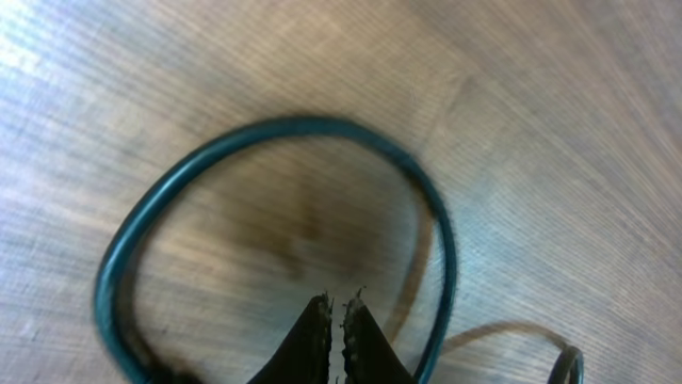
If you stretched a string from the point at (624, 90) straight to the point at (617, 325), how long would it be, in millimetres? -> Approx. 146 millimeters
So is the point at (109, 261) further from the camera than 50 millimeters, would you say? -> Yes
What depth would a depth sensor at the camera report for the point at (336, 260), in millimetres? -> Approx. 117 millimeters
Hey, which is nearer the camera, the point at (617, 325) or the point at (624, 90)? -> The point at (624, 90)
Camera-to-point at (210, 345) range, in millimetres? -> Approx. 106 millimeters
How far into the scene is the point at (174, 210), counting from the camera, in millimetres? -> Approx. 92 millimeters
